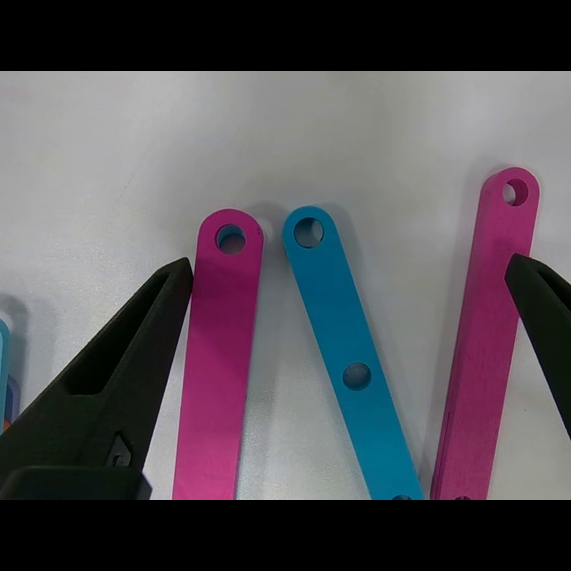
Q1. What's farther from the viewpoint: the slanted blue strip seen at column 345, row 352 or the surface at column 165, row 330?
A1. Looks like the slanted blue strip seen at column 345, row 352.

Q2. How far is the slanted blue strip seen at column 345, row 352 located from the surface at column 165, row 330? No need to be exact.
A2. Just about 58 mm.

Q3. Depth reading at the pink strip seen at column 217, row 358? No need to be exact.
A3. Close to 132 mm.

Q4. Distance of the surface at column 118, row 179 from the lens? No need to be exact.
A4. That's 138 mm.

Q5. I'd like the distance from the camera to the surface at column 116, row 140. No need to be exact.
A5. 137 mm, roughly.

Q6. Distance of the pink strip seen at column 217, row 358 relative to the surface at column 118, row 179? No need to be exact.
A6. Looks like 66 mm.

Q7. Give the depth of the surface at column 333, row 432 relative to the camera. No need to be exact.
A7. 143 mm from the camera.

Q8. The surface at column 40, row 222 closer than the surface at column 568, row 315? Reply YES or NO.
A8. NO

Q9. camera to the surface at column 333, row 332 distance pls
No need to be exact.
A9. About 135 mm.

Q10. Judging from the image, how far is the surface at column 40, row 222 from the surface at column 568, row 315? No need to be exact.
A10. Best guess: 155 mm.

